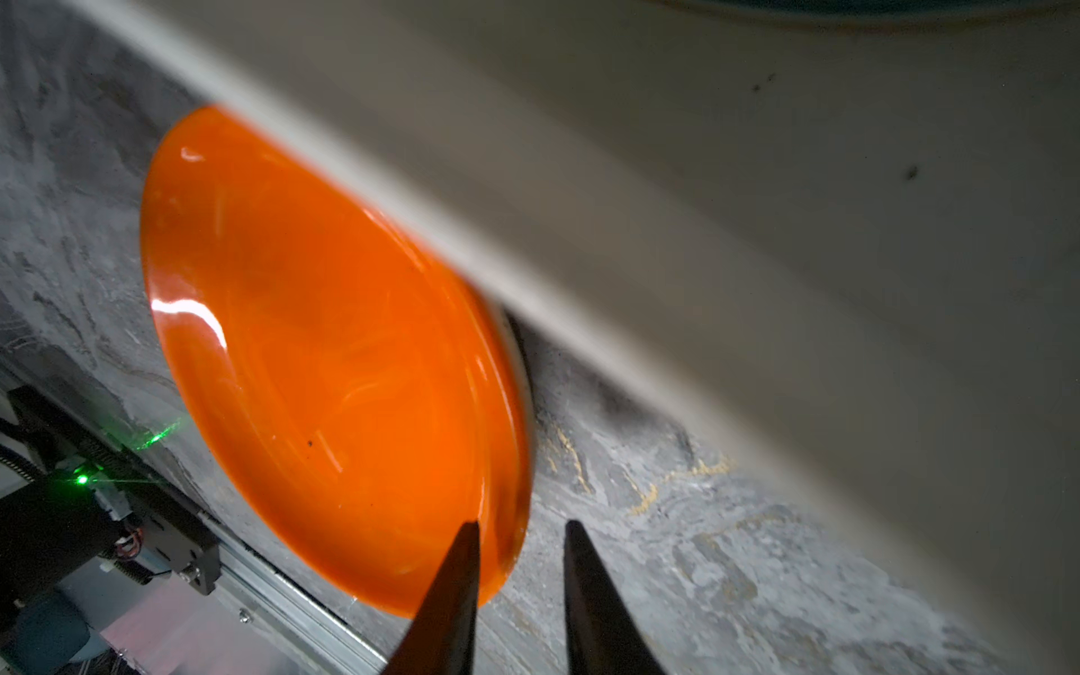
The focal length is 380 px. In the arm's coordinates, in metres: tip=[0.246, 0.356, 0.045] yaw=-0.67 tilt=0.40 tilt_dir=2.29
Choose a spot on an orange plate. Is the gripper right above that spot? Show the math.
Orange plate: at (327, 350)
Where the gripper would land: (518, 543)
Error right in the image ~ -0.082 m
Error up in the image ~ 0.024 m
Image right, in the arm's axes = (cos(yaw), sin(yaw)) = (cos(-0.67), sin(-0.67)) = (0.784, -0.621)
Image up, in the arm's axes = (-sin(yaw), cos(yaw)) = (0.621, 0.784)
Move = error right * image right + error up * image up = -0.082 * (0.784, -0.621) + 0.024 * (0.621, 0.784) = (-0.049, 0.070) m
New position = tip + move = (0.246, 0.356) + (-0.049, 0.070) = (0.197, 0.426) m
Distance to move = sqrt((-0.049)**2 + 0.070**2) = 0.085 m
Lined up (within 0.02 m)? 0.085 >= 0.02, so no
